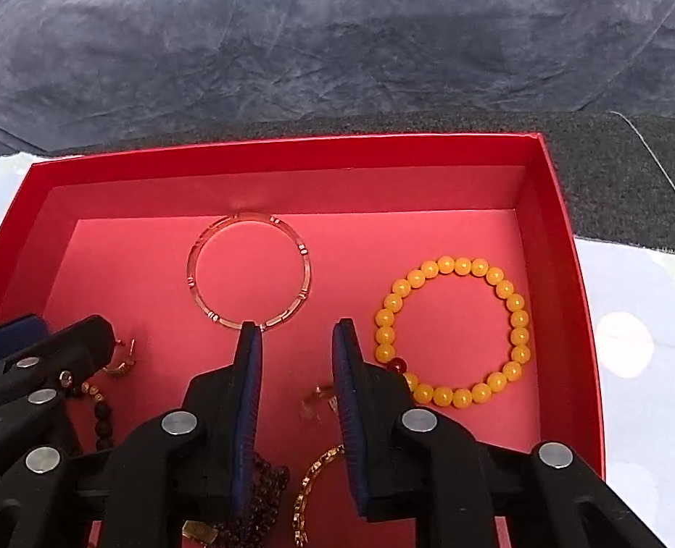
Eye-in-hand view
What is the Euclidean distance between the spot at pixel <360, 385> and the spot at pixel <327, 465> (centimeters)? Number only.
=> 7.6
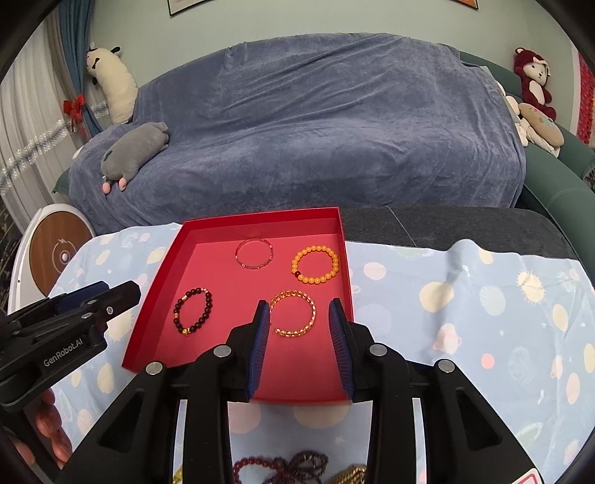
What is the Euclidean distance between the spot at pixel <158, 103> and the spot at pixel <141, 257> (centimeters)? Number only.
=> 127.9
